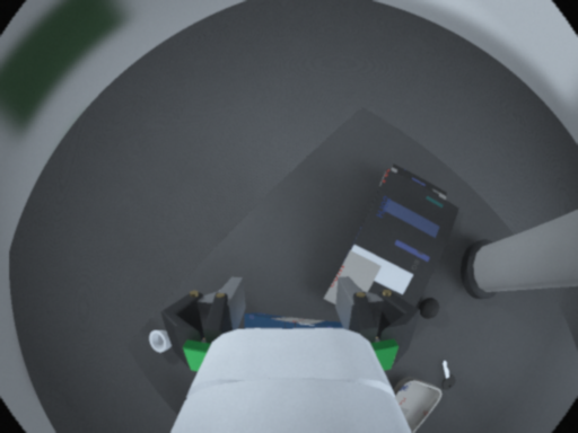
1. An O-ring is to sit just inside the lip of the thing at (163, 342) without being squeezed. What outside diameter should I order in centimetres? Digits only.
2.5
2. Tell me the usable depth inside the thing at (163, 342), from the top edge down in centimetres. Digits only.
1.4
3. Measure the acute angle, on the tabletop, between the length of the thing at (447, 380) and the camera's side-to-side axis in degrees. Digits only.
71
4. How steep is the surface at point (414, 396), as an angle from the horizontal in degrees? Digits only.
0
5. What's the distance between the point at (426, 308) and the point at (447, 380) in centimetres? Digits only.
13.8
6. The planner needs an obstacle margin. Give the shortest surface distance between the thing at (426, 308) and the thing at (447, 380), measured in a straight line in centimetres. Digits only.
8.0
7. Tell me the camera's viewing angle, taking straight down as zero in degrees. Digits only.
20
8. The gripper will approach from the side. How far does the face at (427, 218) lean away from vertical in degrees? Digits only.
75
